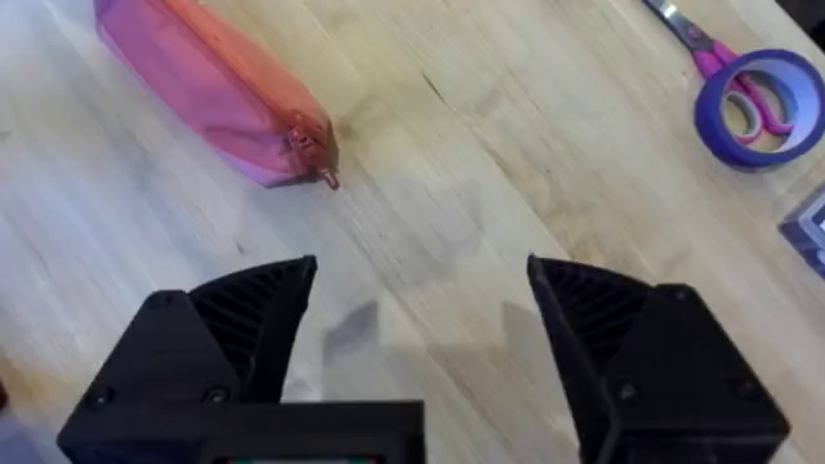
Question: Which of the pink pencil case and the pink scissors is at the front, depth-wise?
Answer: pink pencil case

